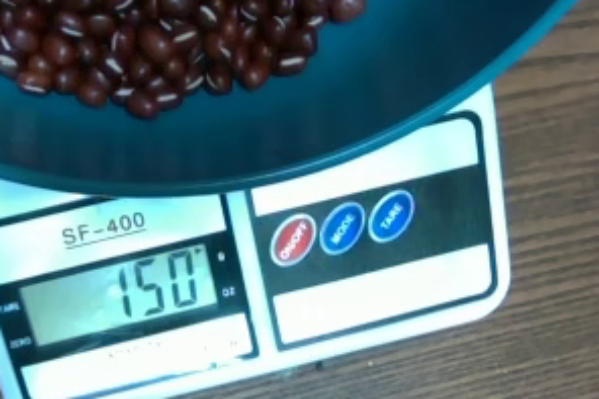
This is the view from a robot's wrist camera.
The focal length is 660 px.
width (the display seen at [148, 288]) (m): 0.017
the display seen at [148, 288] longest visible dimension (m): 0.052
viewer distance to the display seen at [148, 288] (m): 0.183
